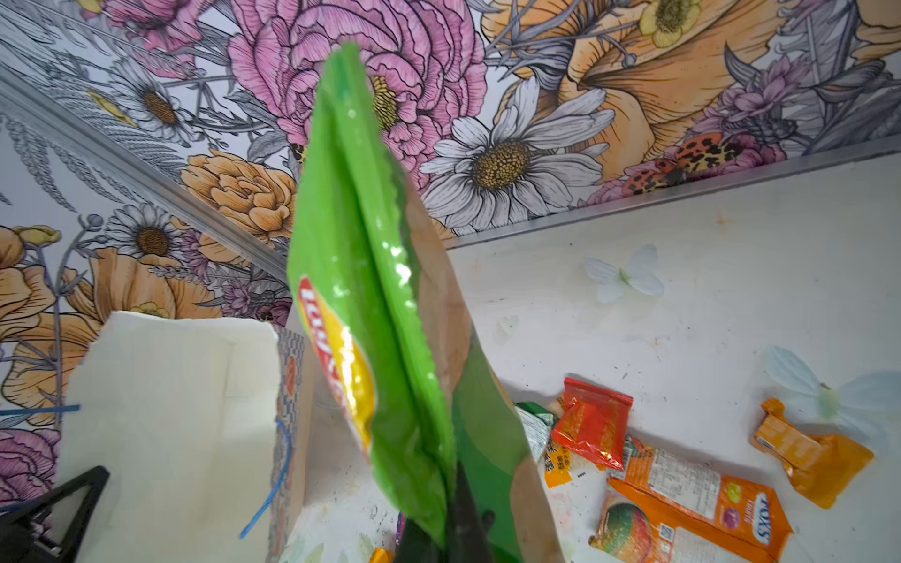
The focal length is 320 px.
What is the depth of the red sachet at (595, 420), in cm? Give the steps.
Real size ≈ 9.0 cm
Opposite edges: (584, 457), (605, 389)
Size in pixels = √((605 − 584)² + (457 − 389)²) = 71 px
Depth = focal length × real size ÷ size in pixels = 320 × 9.0 ÷ 71 = 40.6 cm
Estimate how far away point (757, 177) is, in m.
0.47
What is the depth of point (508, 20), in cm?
35.7
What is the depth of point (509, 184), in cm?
55.7
